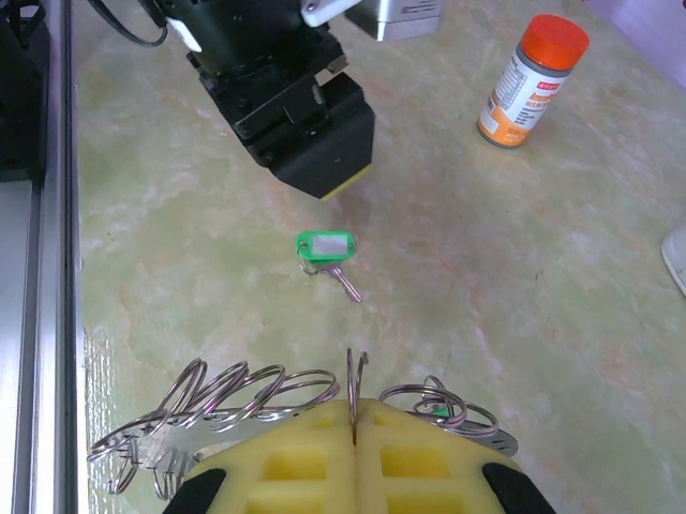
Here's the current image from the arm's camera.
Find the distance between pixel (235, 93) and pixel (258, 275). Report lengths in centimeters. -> 14.0 cm
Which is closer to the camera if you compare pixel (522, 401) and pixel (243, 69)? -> pixel (243, 69)
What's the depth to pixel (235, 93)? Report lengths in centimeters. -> 19.0 cm
